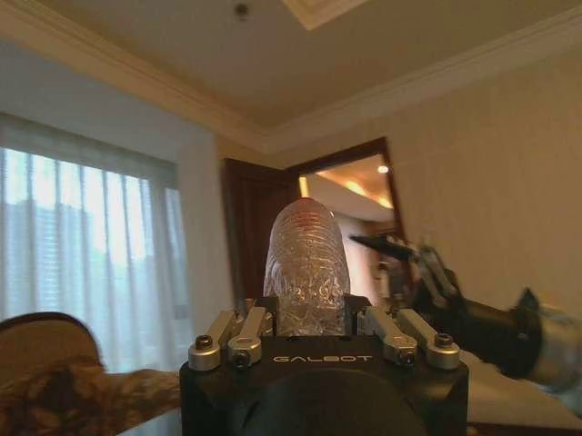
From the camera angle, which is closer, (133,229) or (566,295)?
(566,295)

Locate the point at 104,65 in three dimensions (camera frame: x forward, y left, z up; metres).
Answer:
(1.831, 0.959, 0.801)

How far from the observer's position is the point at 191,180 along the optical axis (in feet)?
8.549

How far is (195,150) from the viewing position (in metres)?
2.603

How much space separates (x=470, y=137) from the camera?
2.248 meters

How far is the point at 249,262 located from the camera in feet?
7.853

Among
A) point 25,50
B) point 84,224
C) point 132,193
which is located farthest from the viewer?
point 132,193

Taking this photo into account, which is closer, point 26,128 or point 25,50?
point 25,50

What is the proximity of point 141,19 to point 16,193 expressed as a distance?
121.1cm

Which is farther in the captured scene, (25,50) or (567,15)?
(567,15)

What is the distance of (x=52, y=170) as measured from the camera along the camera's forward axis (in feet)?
7.340

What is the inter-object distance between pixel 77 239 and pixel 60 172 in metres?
0.450

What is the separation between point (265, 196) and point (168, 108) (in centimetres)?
91.4

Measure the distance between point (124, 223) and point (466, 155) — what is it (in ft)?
7.731

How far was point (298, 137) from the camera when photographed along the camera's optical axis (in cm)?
295.1

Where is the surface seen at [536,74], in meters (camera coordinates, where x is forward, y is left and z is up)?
(2.111, -1.460, 0.878)

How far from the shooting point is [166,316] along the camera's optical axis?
2638 mm

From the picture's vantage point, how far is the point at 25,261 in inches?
77.60

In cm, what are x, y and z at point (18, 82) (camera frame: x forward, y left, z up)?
(172.4, 131.5, 67.4)

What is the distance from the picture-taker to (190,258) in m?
2.496

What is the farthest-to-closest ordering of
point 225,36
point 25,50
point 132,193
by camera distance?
point 132,193
point 225,36
point 25,50

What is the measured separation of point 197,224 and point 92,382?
4.059 feet

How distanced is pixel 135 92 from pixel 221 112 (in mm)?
713
